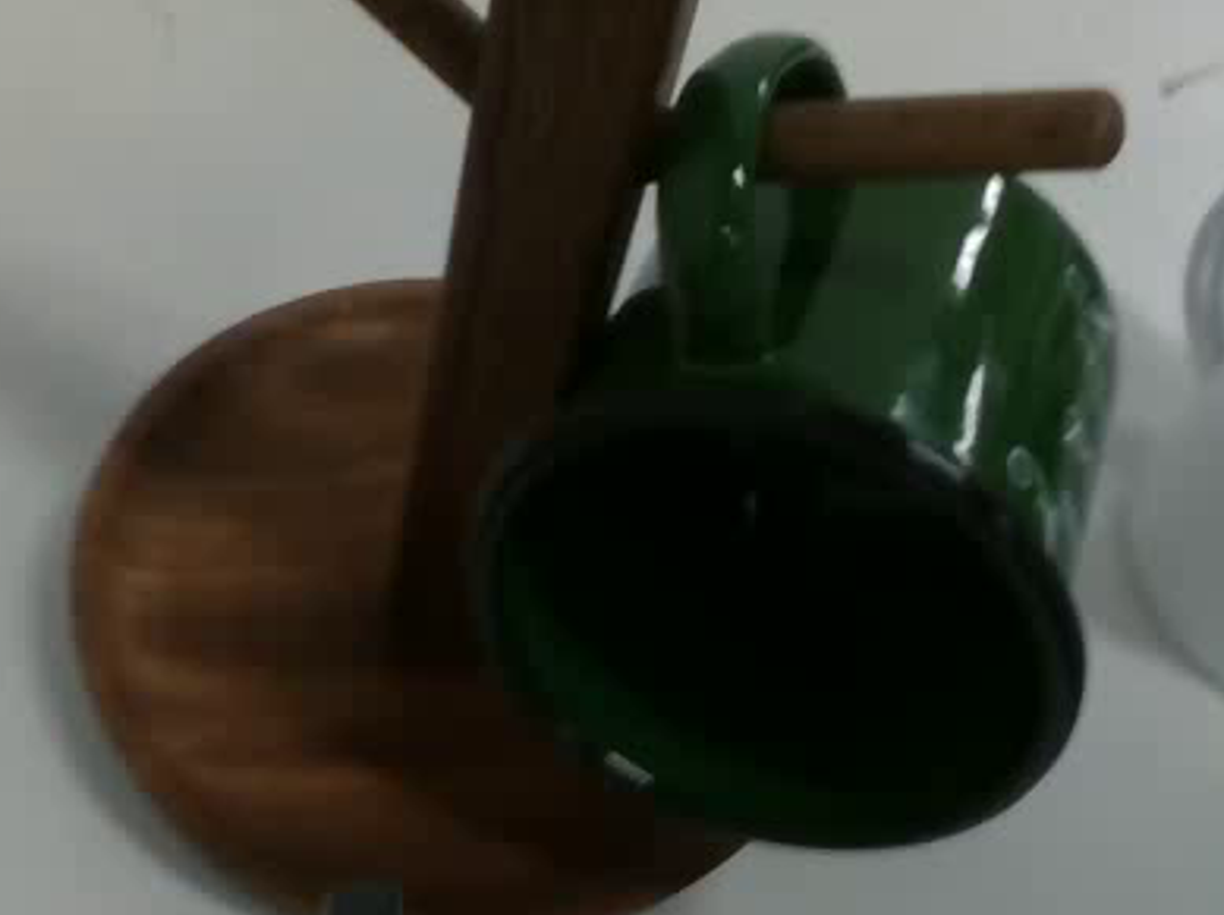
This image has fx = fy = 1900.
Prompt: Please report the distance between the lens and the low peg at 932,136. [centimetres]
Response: 23.8 centimetres

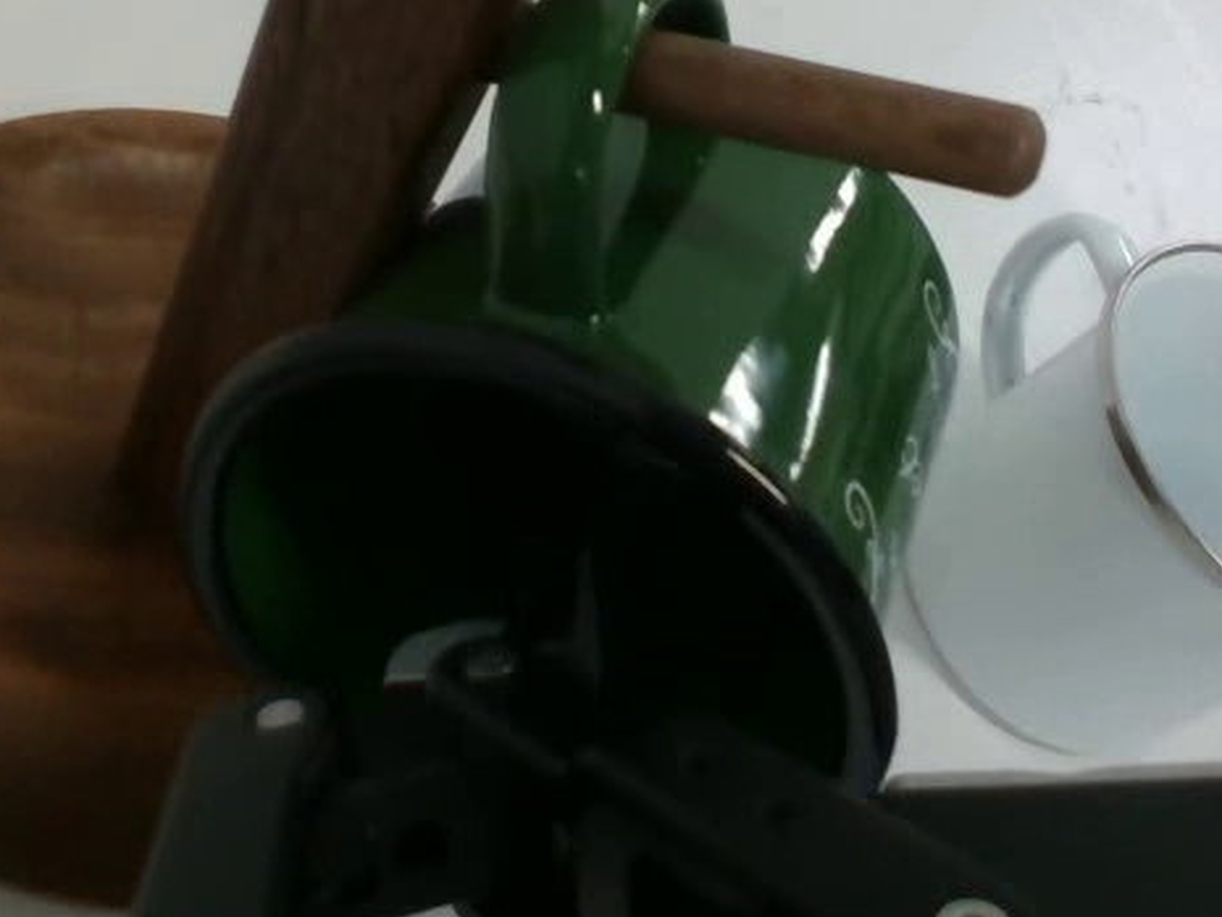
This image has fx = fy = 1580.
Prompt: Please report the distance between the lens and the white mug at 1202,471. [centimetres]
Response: 34.5 centimetres

